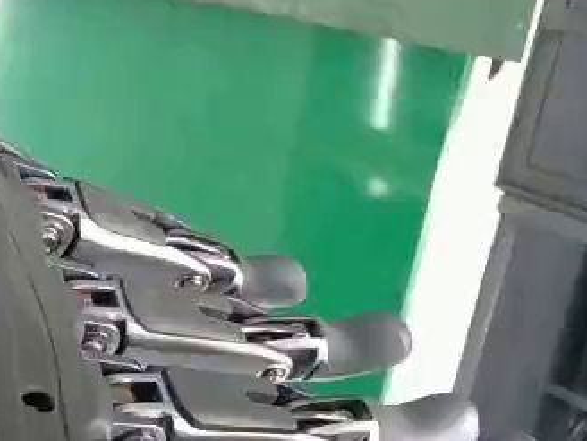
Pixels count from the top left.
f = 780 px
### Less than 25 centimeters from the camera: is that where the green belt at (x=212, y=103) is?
nope

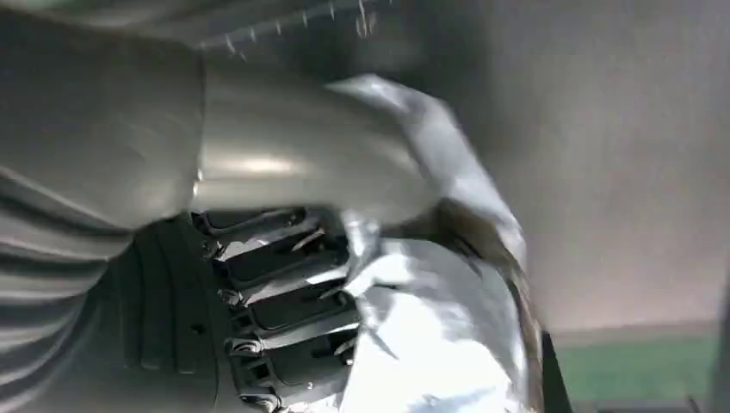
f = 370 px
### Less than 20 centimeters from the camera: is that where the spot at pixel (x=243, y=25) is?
yep

